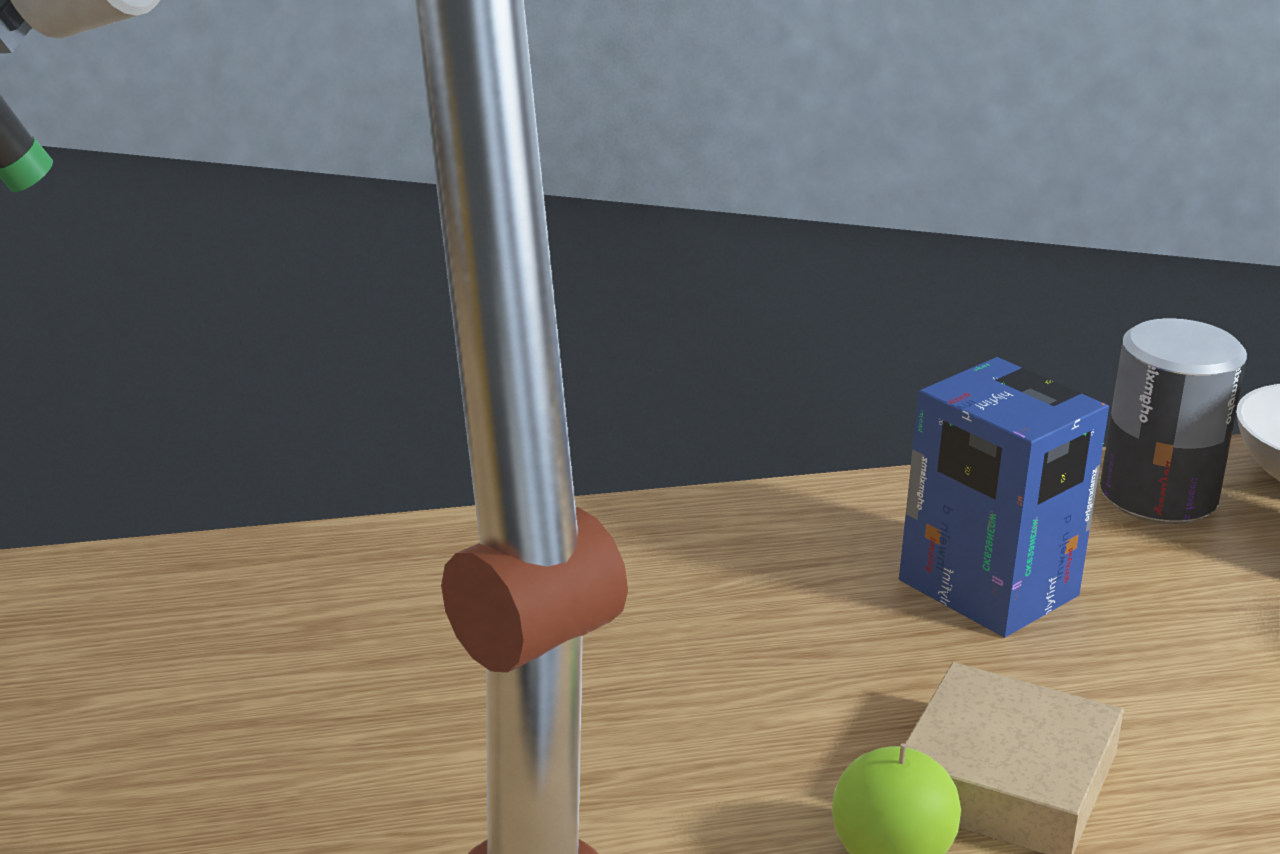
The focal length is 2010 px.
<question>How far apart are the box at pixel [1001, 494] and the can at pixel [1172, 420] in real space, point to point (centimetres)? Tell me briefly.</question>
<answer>Somewhere around 17.3 cm.</answer>
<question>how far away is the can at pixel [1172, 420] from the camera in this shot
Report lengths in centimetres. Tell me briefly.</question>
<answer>It's about 121.0 cm away.</answer>
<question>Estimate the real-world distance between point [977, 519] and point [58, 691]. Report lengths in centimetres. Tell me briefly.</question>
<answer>Best guess: 50.5 cm.</answer>
